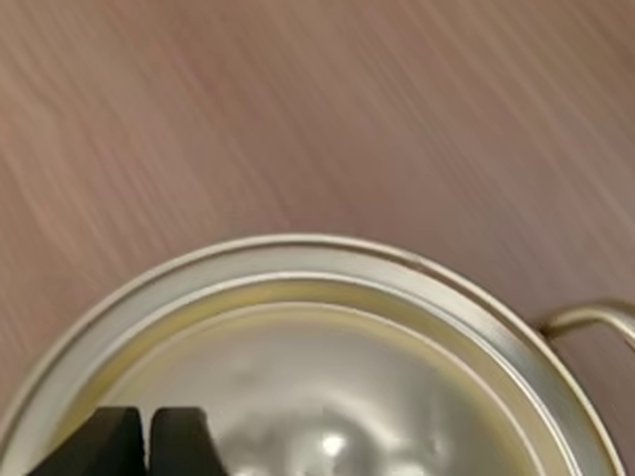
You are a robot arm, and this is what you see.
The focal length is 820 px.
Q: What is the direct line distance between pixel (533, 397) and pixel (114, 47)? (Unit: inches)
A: approx 9.0 in
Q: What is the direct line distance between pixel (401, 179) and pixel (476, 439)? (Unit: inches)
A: approx 5.2 in
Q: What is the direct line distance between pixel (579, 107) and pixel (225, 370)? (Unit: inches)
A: approx 7.9 in
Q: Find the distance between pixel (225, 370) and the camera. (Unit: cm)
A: Around 22.6 cm.
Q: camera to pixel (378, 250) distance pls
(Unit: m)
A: I'd estimate 0.237 m.
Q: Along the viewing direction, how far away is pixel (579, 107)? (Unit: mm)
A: Somewhere near 348 mm.
